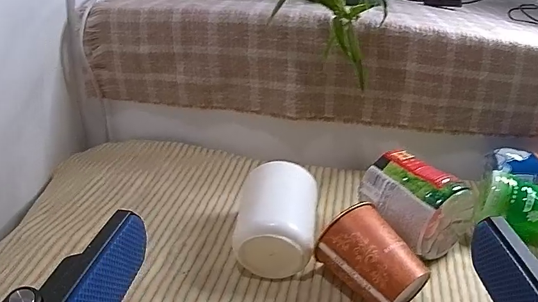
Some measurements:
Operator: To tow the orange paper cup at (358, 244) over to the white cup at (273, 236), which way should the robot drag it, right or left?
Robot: Left
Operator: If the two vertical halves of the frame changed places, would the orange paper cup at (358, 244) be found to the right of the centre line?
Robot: No
